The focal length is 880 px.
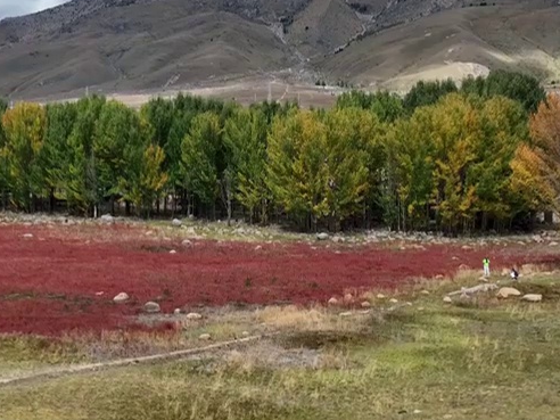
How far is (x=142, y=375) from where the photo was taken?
35.8 meters

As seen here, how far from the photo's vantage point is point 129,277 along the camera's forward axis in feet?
206

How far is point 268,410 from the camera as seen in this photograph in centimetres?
3132

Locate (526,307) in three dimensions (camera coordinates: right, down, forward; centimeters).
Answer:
(1351, 542, 5366)

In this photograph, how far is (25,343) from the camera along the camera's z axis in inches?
1633

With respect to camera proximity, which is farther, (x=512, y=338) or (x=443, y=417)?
(x=512, y=338)

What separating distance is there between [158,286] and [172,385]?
25198 mm

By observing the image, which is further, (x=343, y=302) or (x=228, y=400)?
(x=343, y=302)

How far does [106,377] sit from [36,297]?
20.9 metres

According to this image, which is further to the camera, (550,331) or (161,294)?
(161,294)

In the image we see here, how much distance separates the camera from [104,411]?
3023 centimetres

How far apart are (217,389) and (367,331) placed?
13.7 metres

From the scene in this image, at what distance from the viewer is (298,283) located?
203ft

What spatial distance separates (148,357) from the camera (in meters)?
39.0

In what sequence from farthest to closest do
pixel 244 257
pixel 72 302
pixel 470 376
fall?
1. pixel 244 257
2. pixel 72 302
3. pixel 470 376

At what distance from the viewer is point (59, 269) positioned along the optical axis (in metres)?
66.4

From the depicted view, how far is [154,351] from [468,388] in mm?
13695

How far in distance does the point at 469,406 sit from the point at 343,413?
14.8 feet

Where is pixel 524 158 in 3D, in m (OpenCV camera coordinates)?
(18.55, -4.11, 73.36)

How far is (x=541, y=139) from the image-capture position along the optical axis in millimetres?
72046

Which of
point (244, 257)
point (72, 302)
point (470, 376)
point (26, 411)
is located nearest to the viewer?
point (26, 411)

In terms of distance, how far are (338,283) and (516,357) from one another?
22035 millimetres

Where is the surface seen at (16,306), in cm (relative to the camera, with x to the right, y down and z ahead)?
(-1544, 578, 5056)
